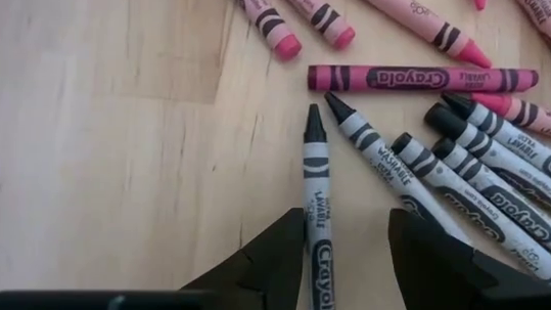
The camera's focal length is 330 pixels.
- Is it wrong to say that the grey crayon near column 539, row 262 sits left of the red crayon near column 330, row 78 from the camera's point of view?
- Yes
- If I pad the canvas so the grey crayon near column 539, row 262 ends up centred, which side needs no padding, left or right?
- Left
